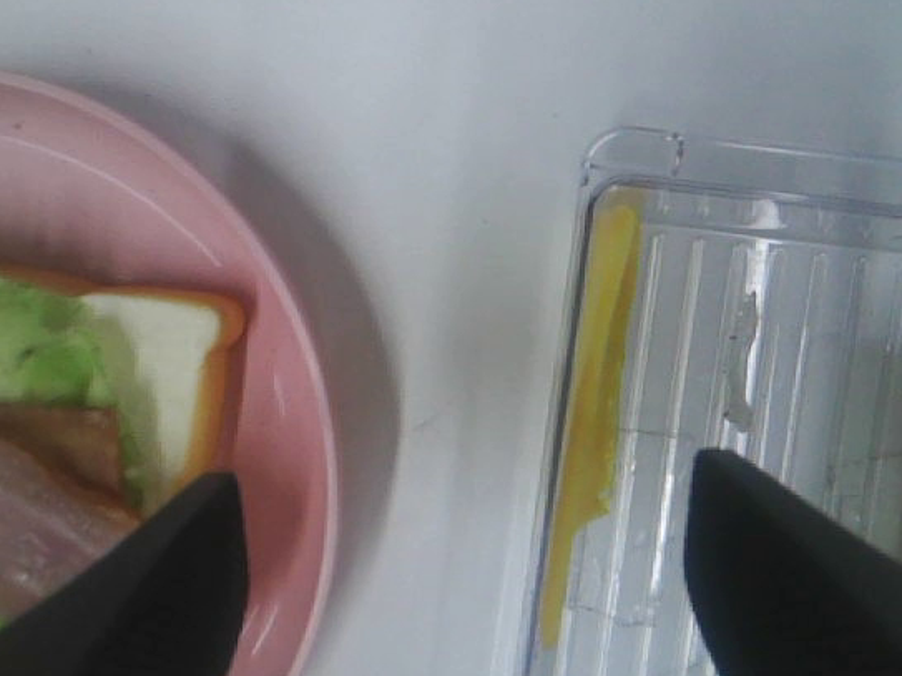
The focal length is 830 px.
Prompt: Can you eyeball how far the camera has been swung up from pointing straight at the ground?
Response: 5°

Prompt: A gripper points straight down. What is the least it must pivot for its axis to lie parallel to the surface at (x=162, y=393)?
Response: 87°

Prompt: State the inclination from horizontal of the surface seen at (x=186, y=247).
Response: 23°

